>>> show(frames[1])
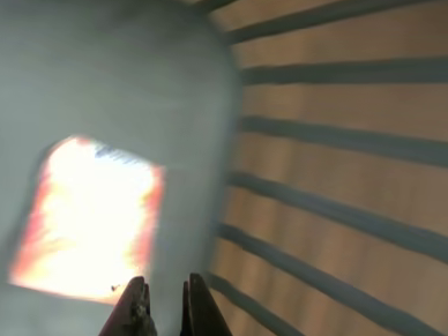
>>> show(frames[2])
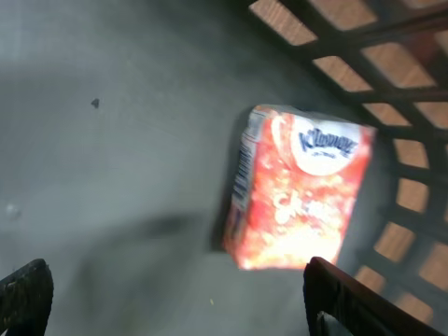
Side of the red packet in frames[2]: right.
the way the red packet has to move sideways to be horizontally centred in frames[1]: right.
